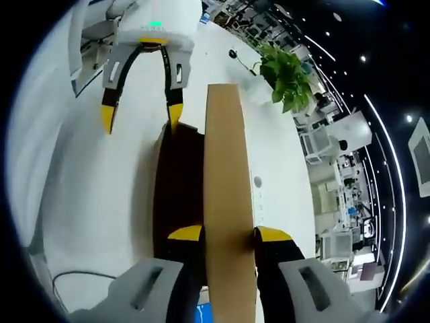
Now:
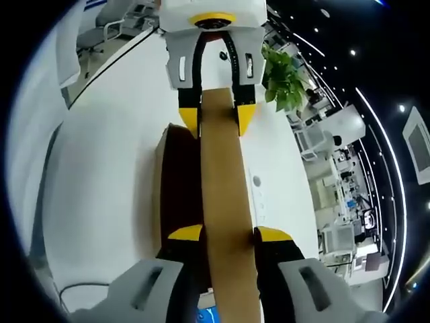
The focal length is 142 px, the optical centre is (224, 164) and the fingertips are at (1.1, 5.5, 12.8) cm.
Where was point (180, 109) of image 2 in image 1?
[172, 106]
